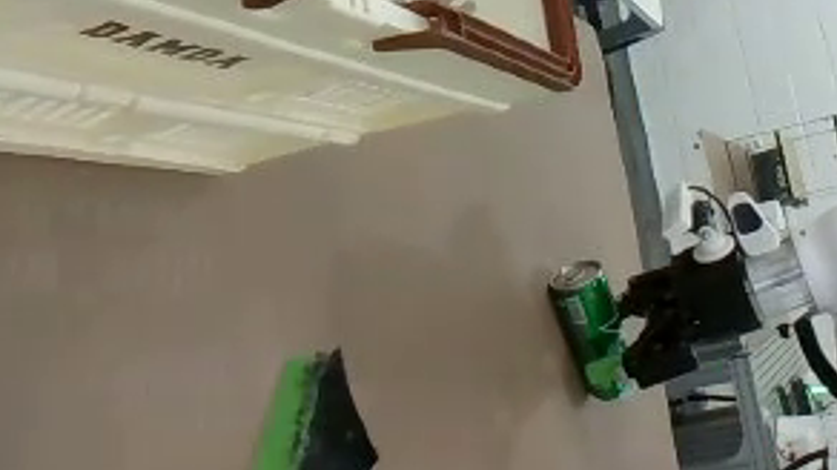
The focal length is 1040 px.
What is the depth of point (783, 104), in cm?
489.3
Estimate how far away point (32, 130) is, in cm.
36.8
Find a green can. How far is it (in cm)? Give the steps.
Pixel: (583, 299)
Opposite edges: (569, 264), (619, 396)
Size in the image = sqrt((619 - 569)^2 + (396 - 264)^2) = 141 px
Physical size ≈ 13.4 cm
Distance from the camera = focal length * physical size / size in the image = 1040 * 13.4 / 141 = 98.8 cm
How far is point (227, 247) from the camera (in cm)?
51.8
